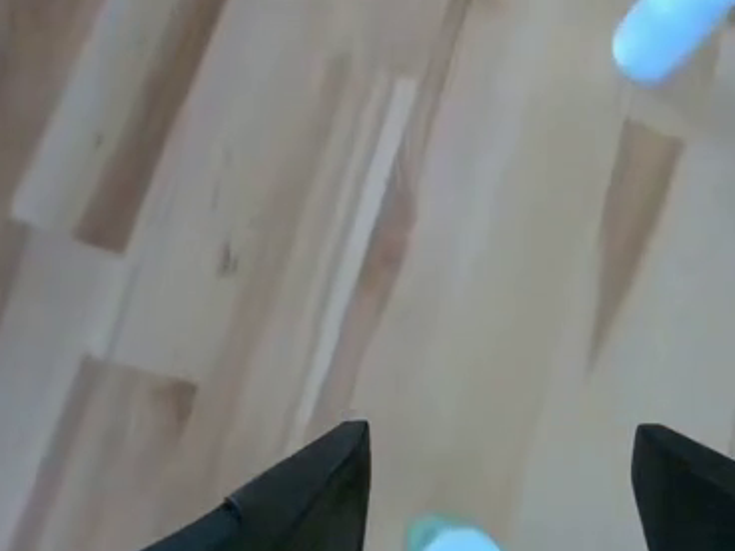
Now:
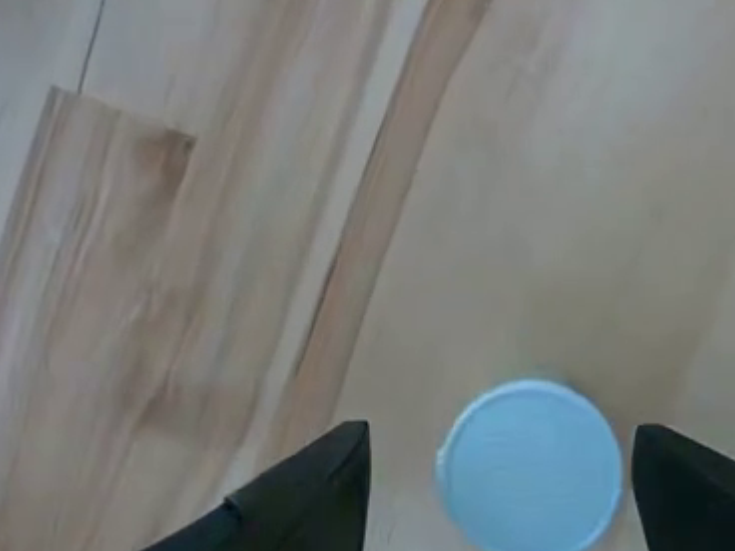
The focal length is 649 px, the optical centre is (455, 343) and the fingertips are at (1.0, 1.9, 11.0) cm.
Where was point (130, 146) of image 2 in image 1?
[150, 393]
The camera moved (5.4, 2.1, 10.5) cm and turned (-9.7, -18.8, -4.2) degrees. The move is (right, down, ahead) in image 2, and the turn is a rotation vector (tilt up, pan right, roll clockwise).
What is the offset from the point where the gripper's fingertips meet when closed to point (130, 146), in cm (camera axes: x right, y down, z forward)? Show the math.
Same point in image 1: (150, 393)
Lens distortion: small
Corrected for the turn = (150, 393) rotated by (9.7, 18.8, 4.2) degrees = (383, 269)
Parallax in x = 383 − 130 = 253 px
Pixels from centre = 383 − 455 = -72 px
Depth = (focal length × move right − pixels from centre × move ahead) / parallax = (649 × 5.4 − (-72) × 10.5) / 253 = (3504.6 − (-756)) / 253 = 4260.6 / 253 = 16.8 cm
Right of the camera = (x − centre x) × depth / focal length = (130 − 455) × 16.8 / 649 = -8.4 cm
Down from the camera = (y − centre y) × depth / focal length = (146 − 343) × 16.8 / 649 = -5.1 cm
Offset = (right, down, depth) − fingertips = (-8.4, -5.1, 16.8) − (1.0, 1.9, 11.0) = (-9.4, -7.0, 5.8) cm
Between the fingers? no
